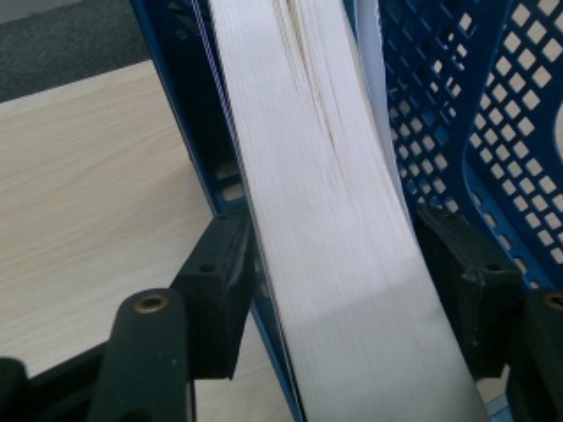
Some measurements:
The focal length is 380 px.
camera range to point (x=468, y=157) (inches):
14.2
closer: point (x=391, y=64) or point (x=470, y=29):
point (x=470, y=29)
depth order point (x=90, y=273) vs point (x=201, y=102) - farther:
point (x=90, y=273)
